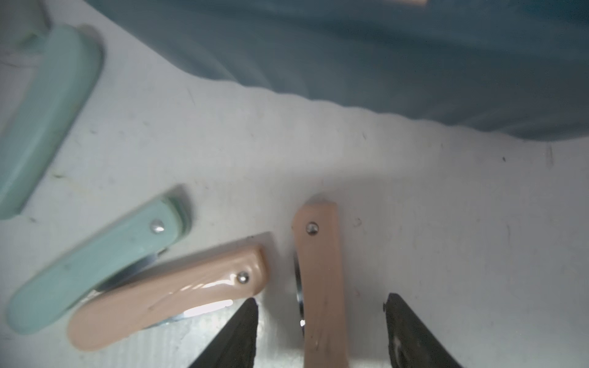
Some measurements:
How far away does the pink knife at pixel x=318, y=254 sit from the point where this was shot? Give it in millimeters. 96 mm.
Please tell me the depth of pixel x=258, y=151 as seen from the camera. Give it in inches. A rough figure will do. 4 in.
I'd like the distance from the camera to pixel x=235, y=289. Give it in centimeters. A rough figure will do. 9 cm.
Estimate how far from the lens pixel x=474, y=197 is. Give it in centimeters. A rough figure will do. 10 cm.
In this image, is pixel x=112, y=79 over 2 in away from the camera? Yes.
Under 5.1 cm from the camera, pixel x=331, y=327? No.
